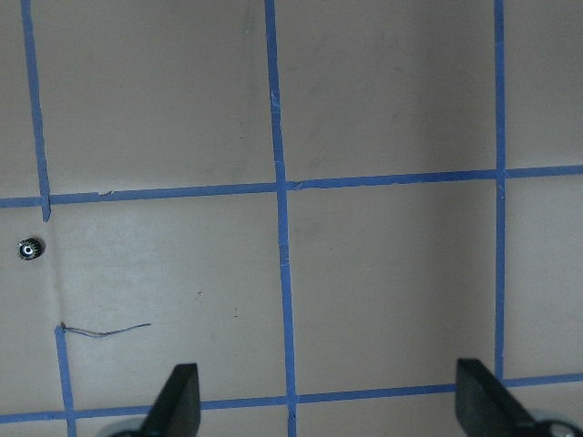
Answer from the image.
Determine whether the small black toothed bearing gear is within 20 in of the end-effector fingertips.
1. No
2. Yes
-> 2.
